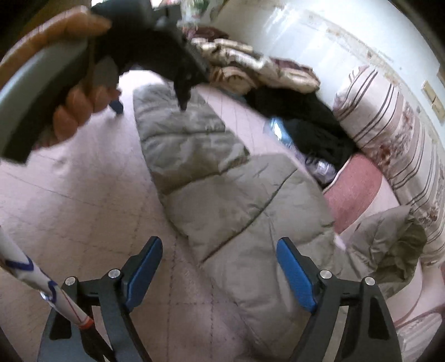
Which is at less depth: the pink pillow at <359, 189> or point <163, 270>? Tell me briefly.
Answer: That would be point <163, 270>.
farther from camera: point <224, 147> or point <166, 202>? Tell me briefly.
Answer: That's point <224, 147>.
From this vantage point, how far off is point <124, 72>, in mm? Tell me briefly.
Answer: Roughly 95 mm.
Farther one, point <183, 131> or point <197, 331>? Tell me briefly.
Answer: Point <183, 131> is more distant.
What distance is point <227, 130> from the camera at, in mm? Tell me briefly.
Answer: That's 267 mm.
